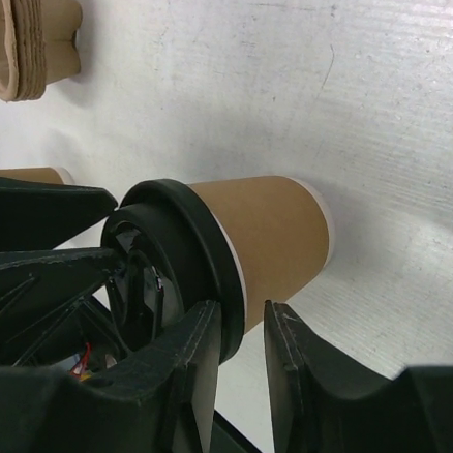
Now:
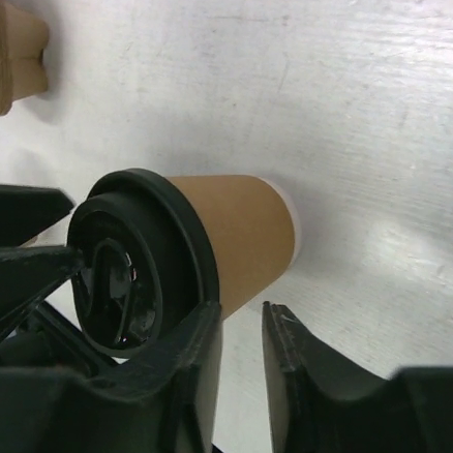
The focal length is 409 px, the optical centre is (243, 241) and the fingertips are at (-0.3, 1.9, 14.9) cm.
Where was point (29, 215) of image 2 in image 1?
[74, 214]
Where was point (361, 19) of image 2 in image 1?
[419, 12]
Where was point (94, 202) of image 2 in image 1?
[124, 213]
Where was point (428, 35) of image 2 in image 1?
out of view
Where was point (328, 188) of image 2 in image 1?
[370, 191]
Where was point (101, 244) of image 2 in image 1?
[132, 254]
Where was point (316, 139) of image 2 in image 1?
[361, 139]
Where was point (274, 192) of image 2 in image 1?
[309, 195]
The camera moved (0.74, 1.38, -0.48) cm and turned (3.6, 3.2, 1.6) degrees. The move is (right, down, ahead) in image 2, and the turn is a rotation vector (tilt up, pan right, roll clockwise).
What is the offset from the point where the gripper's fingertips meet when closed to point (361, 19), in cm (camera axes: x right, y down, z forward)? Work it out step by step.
In image 1: (419, 12)
Lens distortion: small
Corrected for the turn = (419, 12) rotated by (-3.6, -3.2, -1.6) degrees = (382, 45)
Shift in y = 45 − 19 = 26 px
Pixels from centre = 45 − 241 = -196 px
Depth = (focal length × move down − pixels from centre × move ahead) ÷ shift = (409 × 1.38 − (-196) × (-0.48)) ÷ 26 = (564.42 − 94.08) ÷ 26 = 470.34 ÷ 26 = 18.1 cm
Right of the camera ≈ 5.3 cm
Down from the camera ≈ -10.0 cm
Offset = (right, down, depth) − fingertips = (5.3, -10.0, 18.1) − (-0.3, 1.9, 14.9) = (5.6, -11.9, 3.2) cm
Between the fingers? no
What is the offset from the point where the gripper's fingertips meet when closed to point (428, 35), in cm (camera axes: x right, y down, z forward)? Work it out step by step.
In image 1: out of view, so can't triangulate
Depth ≈ 16.5 cm
Right of the camera ≈ 7.6 cm
Down from the camera ≈ -8.4 cm
Offset = (right, down, depth) − fingertips = (7.6, -8.4, 16.5) − (-0.3, 1.9, 14.9) = (7.9, -10.3, 1.6) cm
Between the fingers? no
